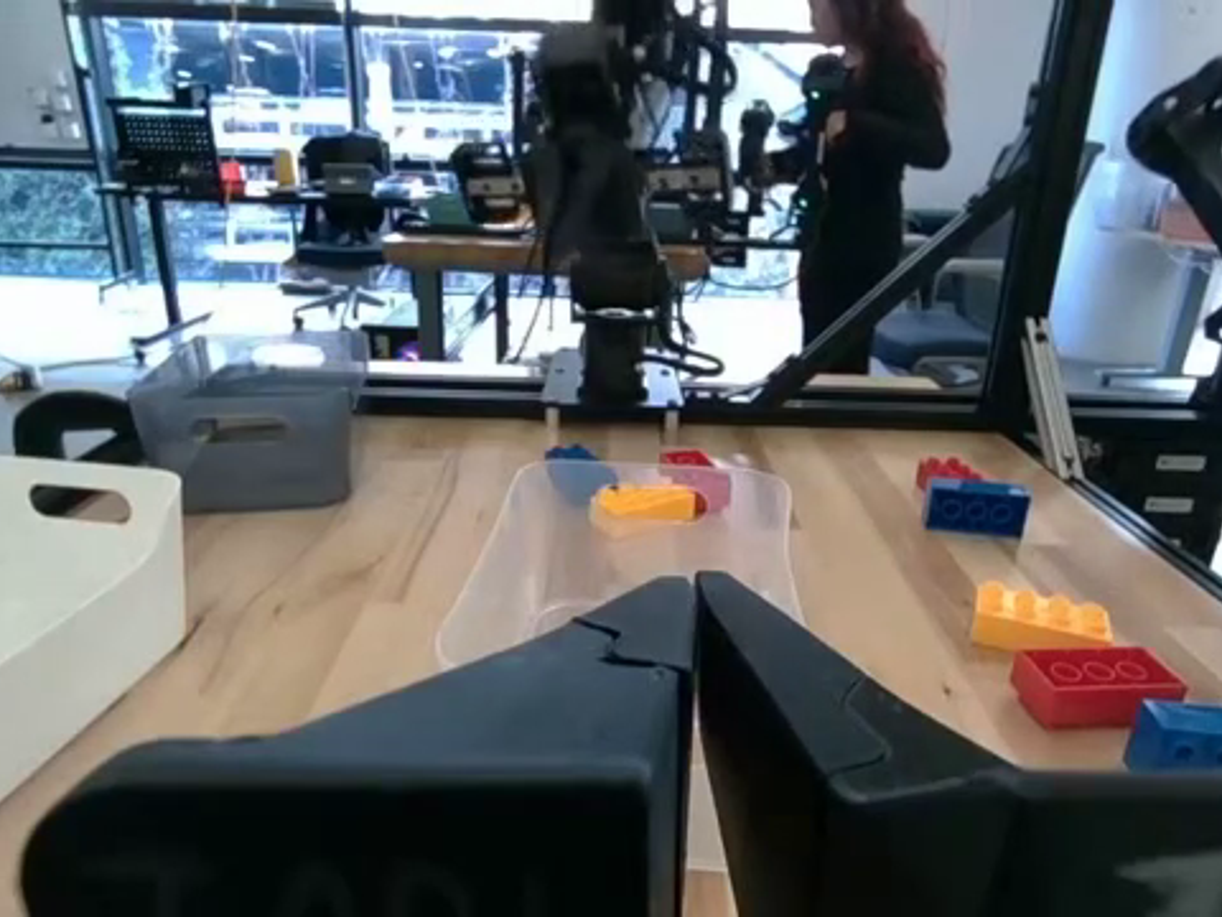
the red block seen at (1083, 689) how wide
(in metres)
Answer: 0.036 m.
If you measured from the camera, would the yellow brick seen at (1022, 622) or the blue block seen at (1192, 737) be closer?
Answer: The blue block.
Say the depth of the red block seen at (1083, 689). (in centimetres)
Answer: 37.3 cm.
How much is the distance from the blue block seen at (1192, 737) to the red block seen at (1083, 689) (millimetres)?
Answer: 46 mm.
